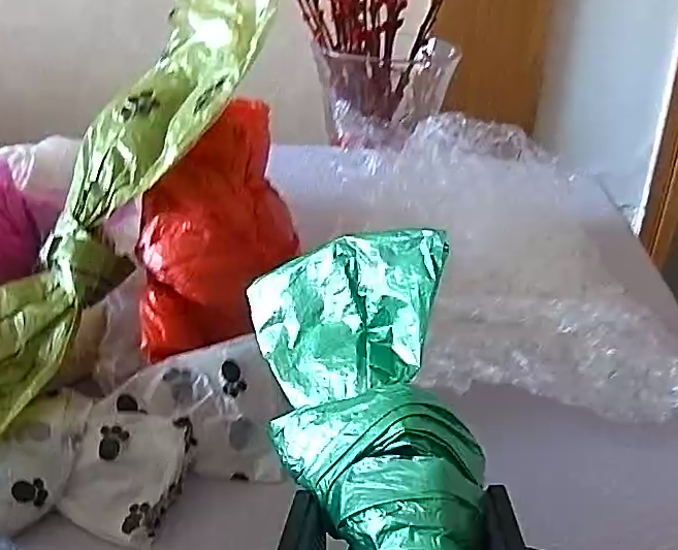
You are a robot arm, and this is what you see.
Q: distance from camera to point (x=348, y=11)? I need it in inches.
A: 20.0 in.
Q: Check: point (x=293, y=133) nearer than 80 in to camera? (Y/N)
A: Y.
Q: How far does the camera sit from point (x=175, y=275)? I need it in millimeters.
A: 192 mm.
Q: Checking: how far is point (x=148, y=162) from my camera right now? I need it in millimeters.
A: 204 mm.
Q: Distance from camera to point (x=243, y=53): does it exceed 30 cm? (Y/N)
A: N.
